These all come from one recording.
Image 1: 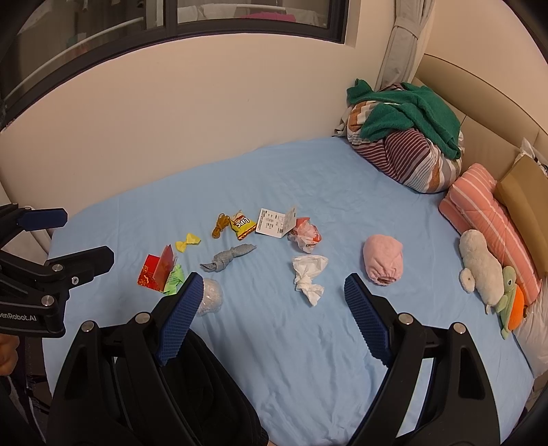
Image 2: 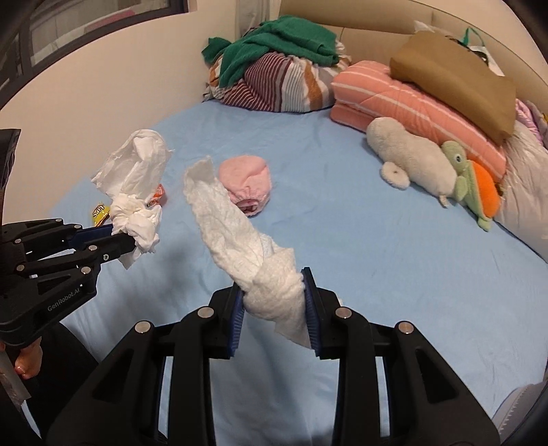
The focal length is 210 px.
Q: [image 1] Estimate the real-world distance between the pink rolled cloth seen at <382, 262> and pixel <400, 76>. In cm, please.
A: 100.4 centimeters
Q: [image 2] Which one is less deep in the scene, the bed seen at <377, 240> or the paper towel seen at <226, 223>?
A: the paper towel
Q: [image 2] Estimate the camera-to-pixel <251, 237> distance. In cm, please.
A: 11.3 centimeters
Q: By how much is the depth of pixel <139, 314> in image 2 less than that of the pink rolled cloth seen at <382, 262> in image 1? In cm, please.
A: 16.7 centimeters
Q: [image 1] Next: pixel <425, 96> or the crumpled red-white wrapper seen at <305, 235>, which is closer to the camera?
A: the crumpled red-white wrapper seen at <305, 235>
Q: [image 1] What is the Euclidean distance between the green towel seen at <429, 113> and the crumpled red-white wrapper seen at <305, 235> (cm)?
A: 74.9 centimeters
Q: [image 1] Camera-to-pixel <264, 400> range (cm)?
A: 29.2 centimeters
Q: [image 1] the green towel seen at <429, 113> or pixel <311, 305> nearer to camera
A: pixel <311, 305>
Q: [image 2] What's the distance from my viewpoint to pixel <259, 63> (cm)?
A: 59.0 centimeters
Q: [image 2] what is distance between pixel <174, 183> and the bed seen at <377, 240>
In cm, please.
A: 45.8 centimeters
